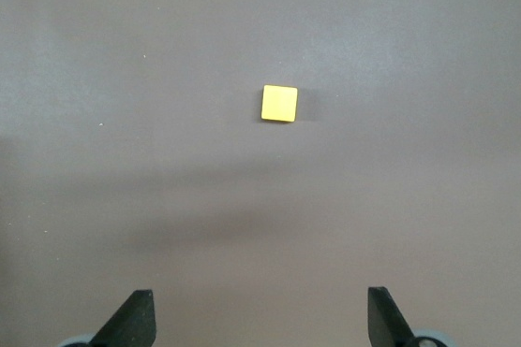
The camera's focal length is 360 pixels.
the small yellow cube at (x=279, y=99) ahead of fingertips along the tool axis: 407 mm
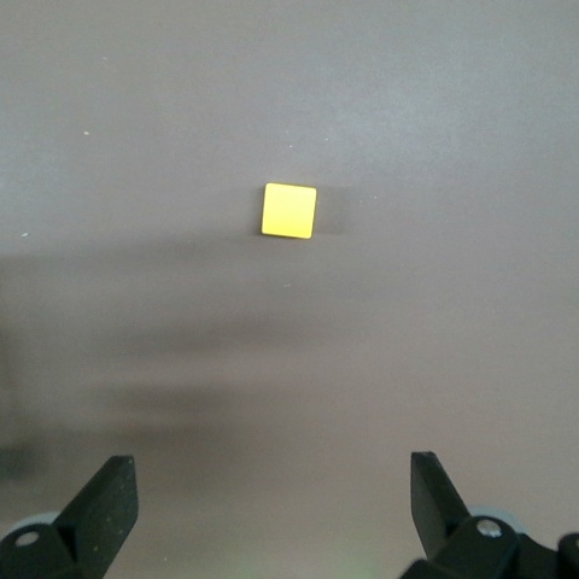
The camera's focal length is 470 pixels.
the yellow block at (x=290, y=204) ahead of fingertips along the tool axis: 327 mm
